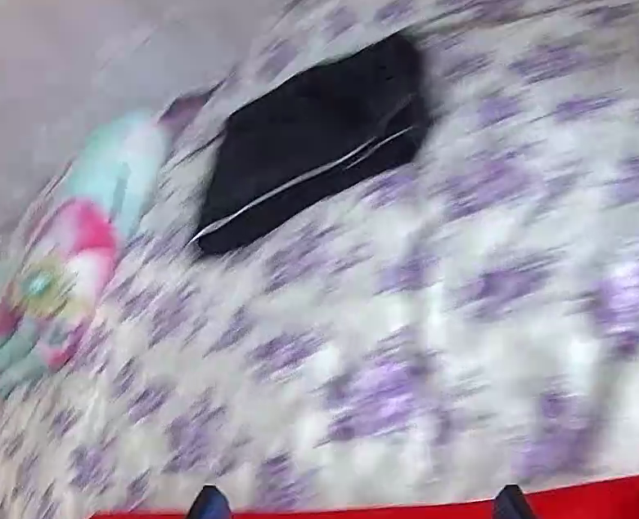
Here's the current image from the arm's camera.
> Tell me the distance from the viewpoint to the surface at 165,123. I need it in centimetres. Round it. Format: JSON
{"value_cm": 83}
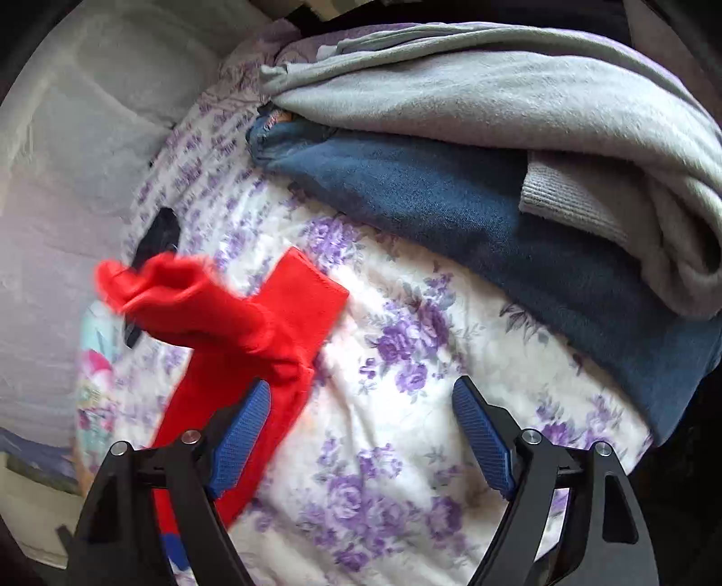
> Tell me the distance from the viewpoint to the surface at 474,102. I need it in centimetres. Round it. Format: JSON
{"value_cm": 10}
